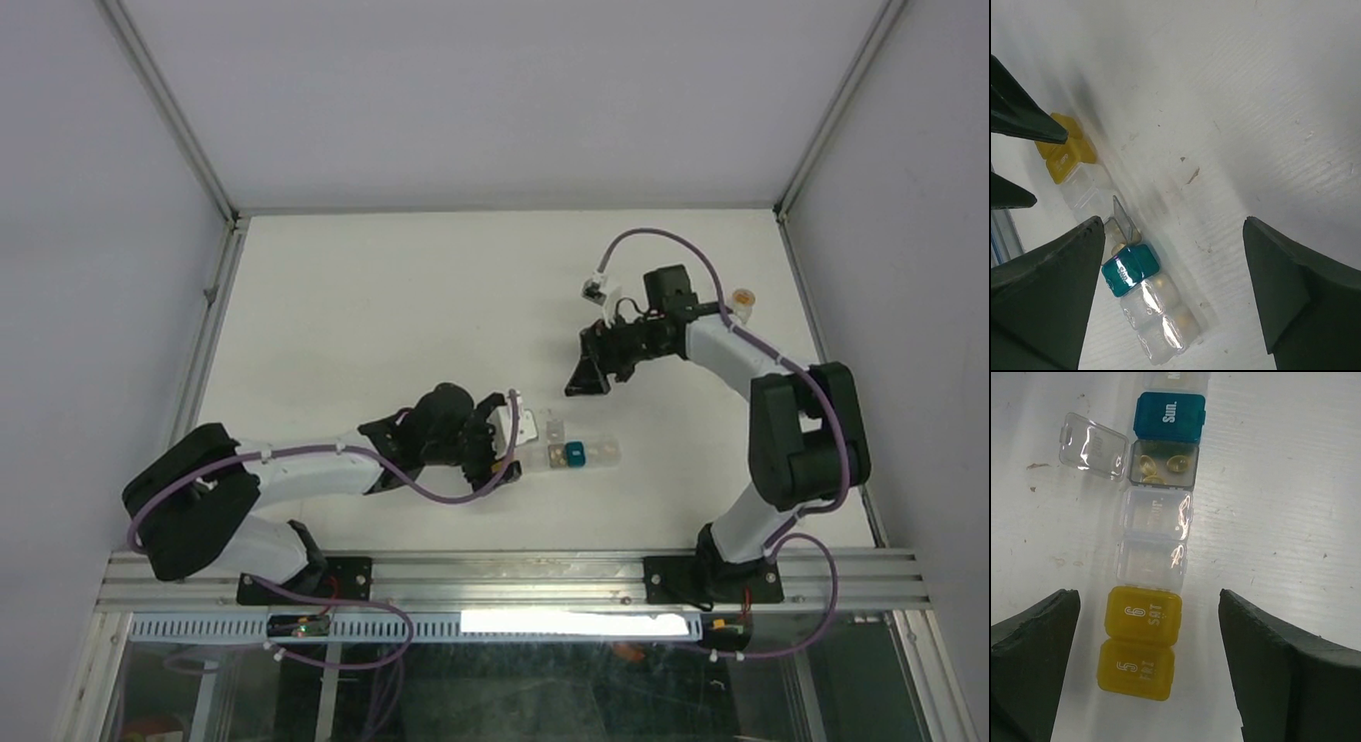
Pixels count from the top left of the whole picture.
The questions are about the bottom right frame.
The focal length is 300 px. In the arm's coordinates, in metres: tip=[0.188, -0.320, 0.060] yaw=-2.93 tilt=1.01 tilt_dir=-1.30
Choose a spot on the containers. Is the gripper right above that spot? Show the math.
Containers: at (1154, 525)
Spot straight below the gripper: (1149, 596)
Error right in the picture ≈ 0.002 m
Error up in the picture ≈ 0.039 m
Picture right, in the arm's axes = (cos(yaw), sin(yaw)) = (cos(-2.93), sin(-2.93)) = (-0.978, -0.210)
Picture up, in the arm's axes = (-sin(yaw), cos(yaw)) = (0.210, -0.978)
Move = error right · picture right + error up · picture up = 0.002 · (-0.978, -0.210) + 0.039 · (0.210, -0.978) = (0.006, -0.039) m
Goal = tip + move = (0.188, -0.320) + (0.006, -0.039) = (0.194, -0.359) m
Distance to move = √(0.006² + (-0.039)²) = 0.039 m
Lined up (within 0.02 m)? 0.039 ≥ 0.02, so no
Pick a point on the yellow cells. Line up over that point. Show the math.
Yellow cells: at (1140, 634)
Spot straight below the gripper: (1149, 596)
Error right in the picture ≈ -0.004 m
Error up in the picture ≈ -0.021 m
Picture right, in the arm's axes = (cos(yaw), sin(yaw)) = (cos(-2.93), sin(-2.93)) = (-0.978, -0.210)
Picture up, in the arm's axes = (-sin(yaw), cos(yaw)) = (0.210, -0.978)
Move = error right · picture right + error up · picture up = -0.004 · (-0.978, -0.210) + (-0.021) · (0.210, -0.978) = (0.000, 0.021) m
Goal = tip + move = (0.188, -0.320) + (0.000, 0.021) = (0.188, -0.299) m
Distance to move = √(0.000² + 0.021²) = 0.021 m
Lined up before moving (within 0.02 m)? 0.021 ≥ 0.02, so no
